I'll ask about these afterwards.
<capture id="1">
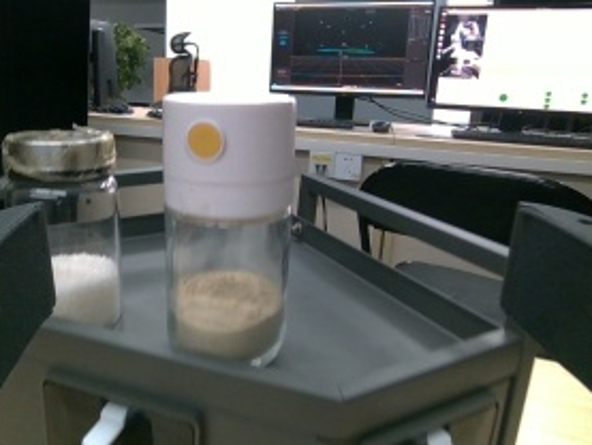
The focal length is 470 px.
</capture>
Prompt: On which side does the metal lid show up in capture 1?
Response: Left

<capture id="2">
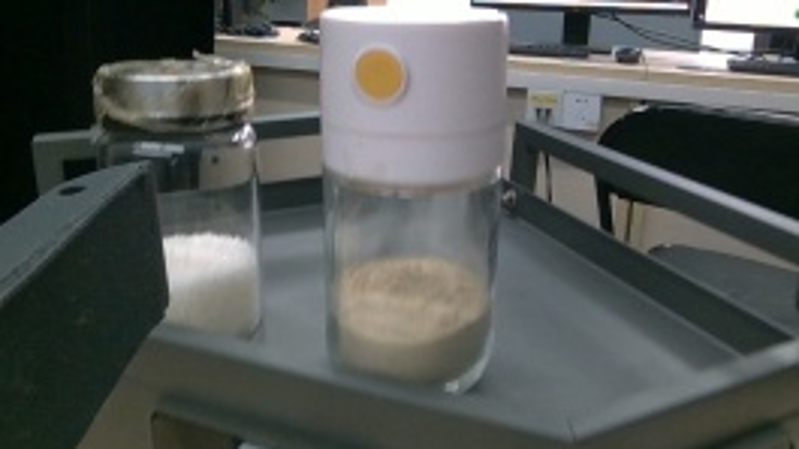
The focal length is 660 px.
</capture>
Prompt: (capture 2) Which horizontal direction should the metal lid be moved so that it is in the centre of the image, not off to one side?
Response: Right

